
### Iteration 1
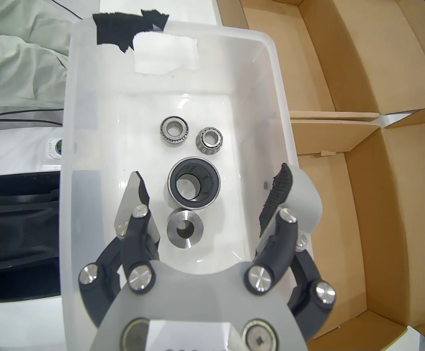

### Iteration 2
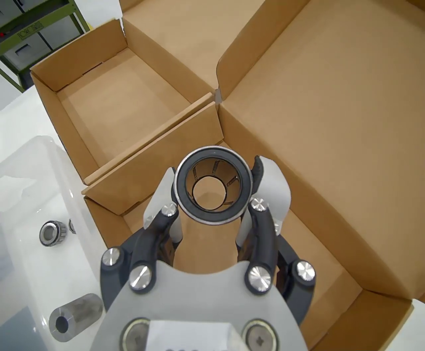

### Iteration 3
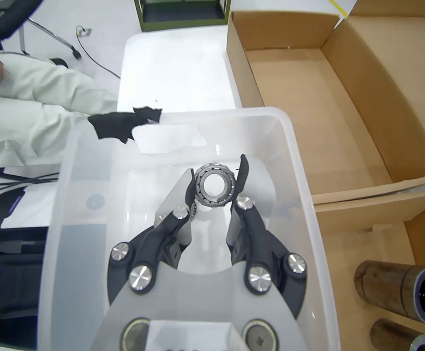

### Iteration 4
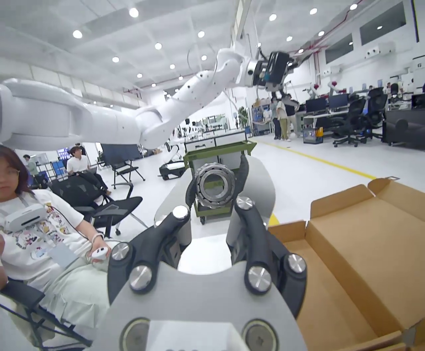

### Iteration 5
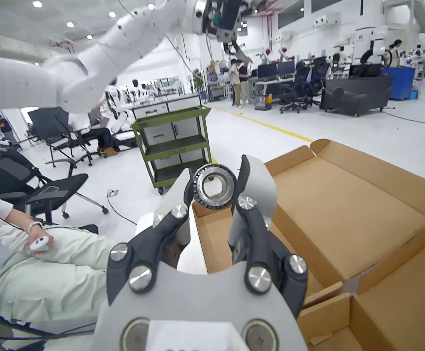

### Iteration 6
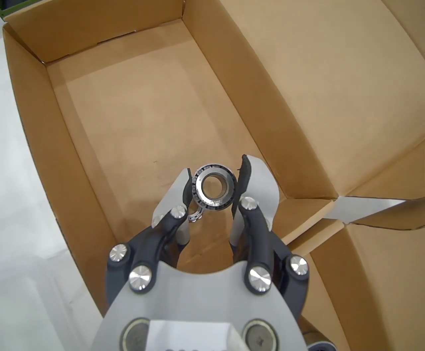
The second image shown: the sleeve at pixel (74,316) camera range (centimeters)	16.1
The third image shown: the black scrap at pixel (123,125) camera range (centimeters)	14.4
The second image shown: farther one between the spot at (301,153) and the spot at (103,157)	spot at (103,157)
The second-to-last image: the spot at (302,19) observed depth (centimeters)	483.0
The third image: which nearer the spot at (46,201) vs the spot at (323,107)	spot at (323,107)
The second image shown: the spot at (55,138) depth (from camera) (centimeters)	30.6
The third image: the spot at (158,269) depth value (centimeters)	6.2
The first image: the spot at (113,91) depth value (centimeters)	21.7
